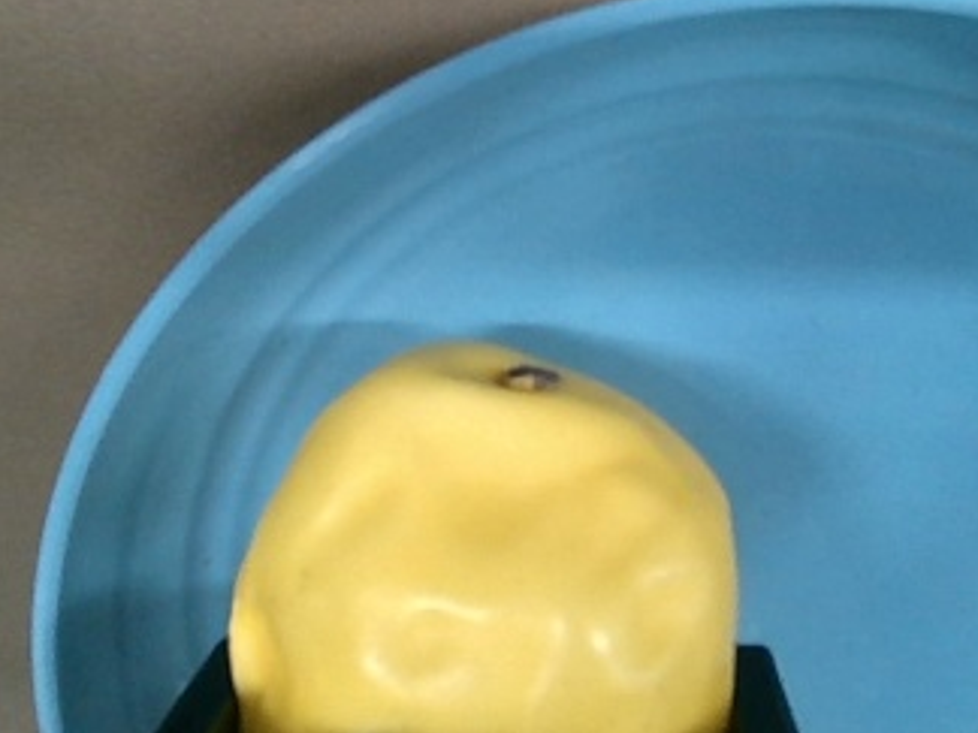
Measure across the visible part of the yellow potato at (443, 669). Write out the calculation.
True size ≈ 5.5 cm
Opposite edges: (236, 669), (731, 669)
Apparent size = 731 − 236 = 495 px
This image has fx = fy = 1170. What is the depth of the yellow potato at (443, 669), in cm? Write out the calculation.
Depth = focal length × true size / apparent size = 1170 × 5.5 / 495 = 13.0 cm
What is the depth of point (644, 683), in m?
0.122
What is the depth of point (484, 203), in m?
0.150
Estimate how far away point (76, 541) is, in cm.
15.0
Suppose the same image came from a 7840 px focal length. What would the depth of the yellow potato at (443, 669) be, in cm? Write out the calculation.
Depth = focal length × true size / apparent size = 7840 × 5.5 / 495 = 87.1 cm
